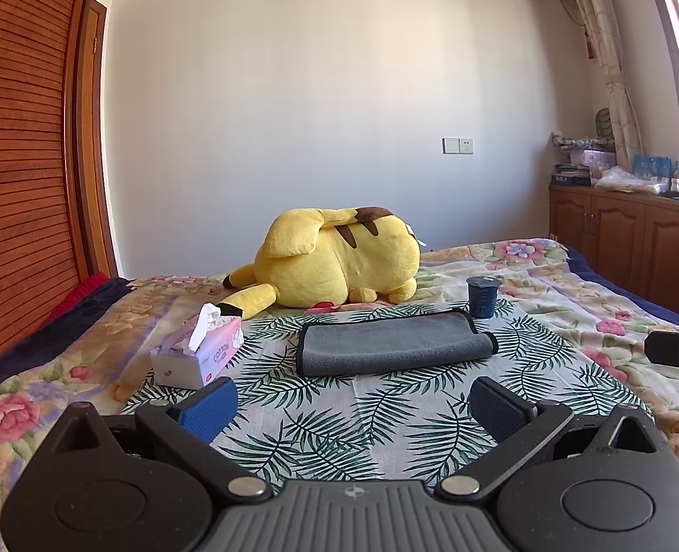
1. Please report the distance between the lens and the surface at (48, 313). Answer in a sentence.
The camera's distance to the surface at (48, 313) comes out to 0.64 m.
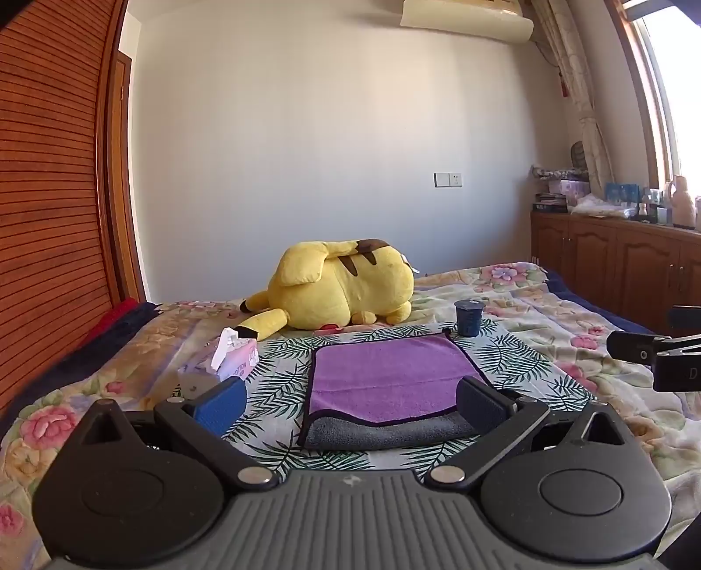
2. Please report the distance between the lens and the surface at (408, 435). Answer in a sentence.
The camera's distance to the surface at (408, 435) comes out to 0.36 m.
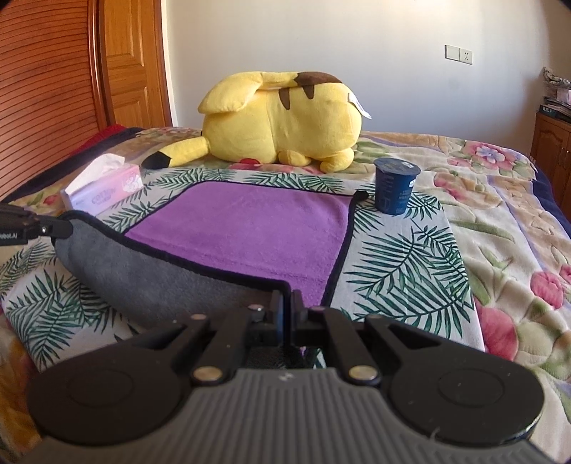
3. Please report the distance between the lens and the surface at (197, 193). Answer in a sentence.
The camera's distance to the surface at (197, 193) comes out to 0.41 m.
